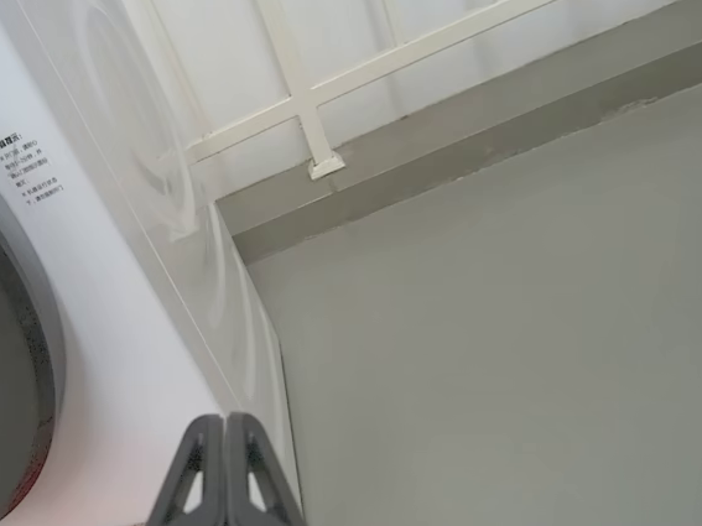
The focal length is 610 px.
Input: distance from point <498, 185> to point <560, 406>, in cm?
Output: They're about 62.2 centimetres apart.
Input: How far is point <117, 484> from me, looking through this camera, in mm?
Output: That's 516 millimetres.
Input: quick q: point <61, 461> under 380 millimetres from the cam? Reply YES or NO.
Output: NO
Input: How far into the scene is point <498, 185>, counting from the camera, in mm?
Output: About 1273 millimetres.
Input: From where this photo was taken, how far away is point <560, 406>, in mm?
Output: I'd estimate 730 millimetres.
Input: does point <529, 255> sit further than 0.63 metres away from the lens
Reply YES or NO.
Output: YES
